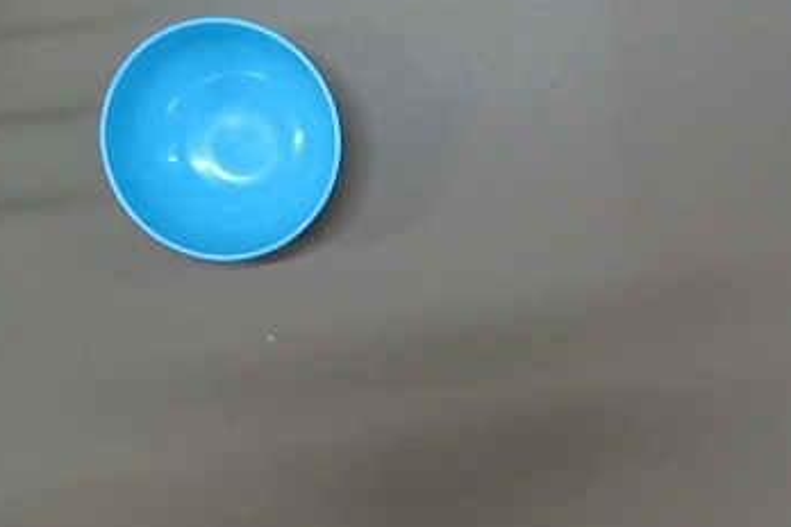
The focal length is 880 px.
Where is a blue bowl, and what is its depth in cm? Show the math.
Location: (219, 121)
Edges: (220, 19), (220, 260)
Size in the image = 260 - 19 = 241 px
True size: about 13.5 cm
Distance from the camera = focal length * true size / size in the image = 880 * 13.5 / 241 = 49.3 cm
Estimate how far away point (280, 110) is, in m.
0.52
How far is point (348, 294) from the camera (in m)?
0.55
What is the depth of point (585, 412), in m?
0.57
